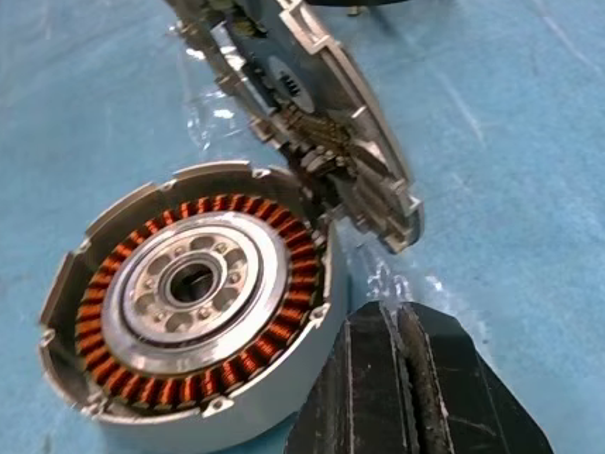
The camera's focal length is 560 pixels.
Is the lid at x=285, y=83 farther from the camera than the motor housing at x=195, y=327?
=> nope
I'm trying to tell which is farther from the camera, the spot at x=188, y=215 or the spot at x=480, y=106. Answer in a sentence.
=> Checking the spot at x=188, y=215 against the spot at x=480, y=106, the farther from the camera turns out to be the spot at x=480, y=106.
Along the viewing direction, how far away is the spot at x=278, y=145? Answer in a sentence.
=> The scene depth at the spot at x=278, y=145 is 15.3 cm.
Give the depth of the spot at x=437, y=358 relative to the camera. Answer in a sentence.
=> The z-distance from the camera to the spot at x=437, y=358 is 7.2 cm.
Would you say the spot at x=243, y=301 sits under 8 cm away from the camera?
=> nope
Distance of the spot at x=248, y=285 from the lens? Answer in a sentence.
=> From where the picture was taken, the spot at x=248, y=285 is about 15.7 cm away.
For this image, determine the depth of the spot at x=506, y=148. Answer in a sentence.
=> As far as I can tell, the spot at x=506, y=148 is 20.5 cm from the camera.
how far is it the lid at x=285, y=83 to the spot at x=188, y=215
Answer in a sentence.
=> The straight-line distance between the lid at x=285, y=83 and the spot at x=188, y=215 is 7.5 cm.
